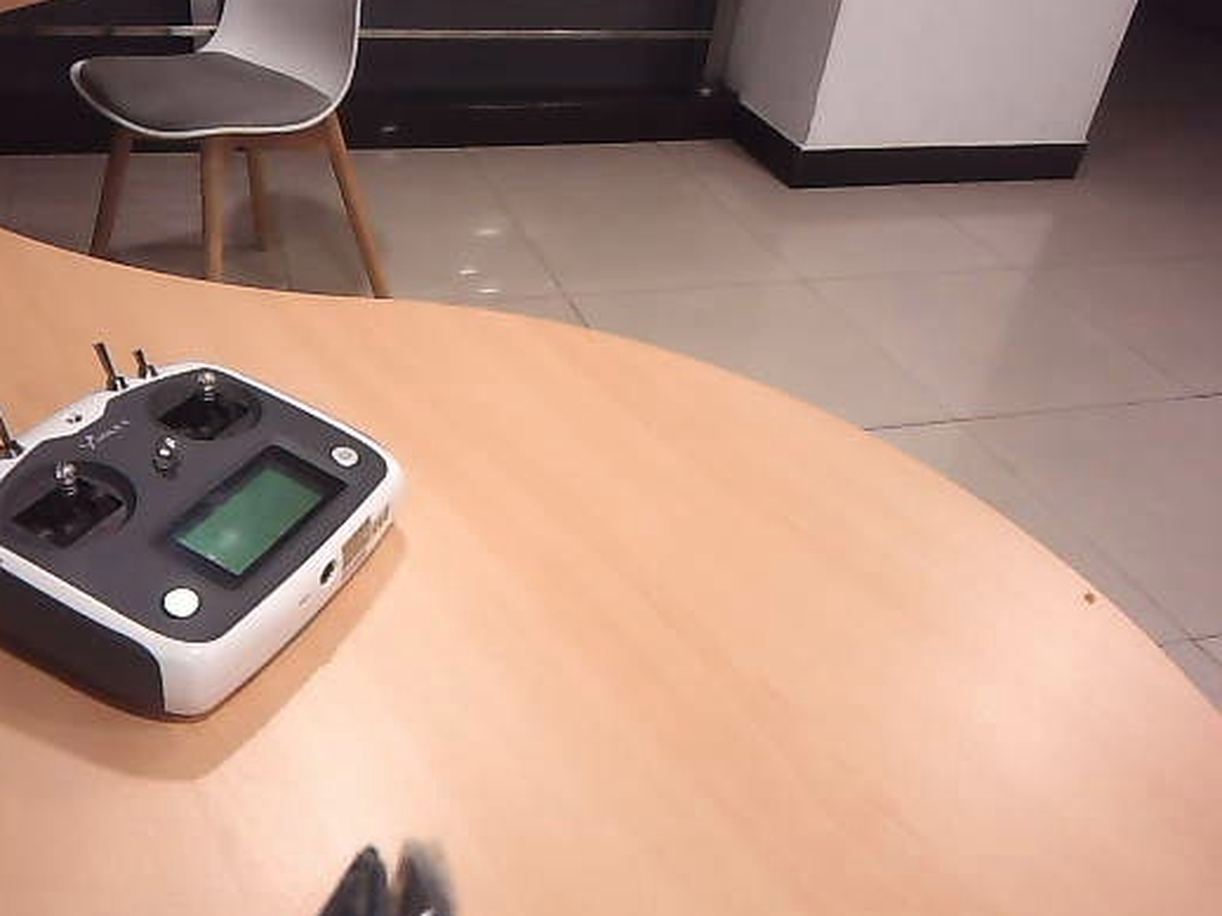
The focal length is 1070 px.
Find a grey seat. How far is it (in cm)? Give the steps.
Location: (271, 76)
Opposite edges: (91, 103), (343, 94)
Apparent span = √((343 − 91)² + (103 − 94)²) = 252 px
Real span ≈ 45.3 cm
Depth = focal length × real span ÷ apparent span = 1070 × 45.3 ÷ 252 = 192.3 cm
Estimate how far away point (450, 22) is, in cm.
312.8
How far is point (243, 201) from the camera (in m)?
2.726
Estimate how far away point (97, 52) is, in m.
2.876
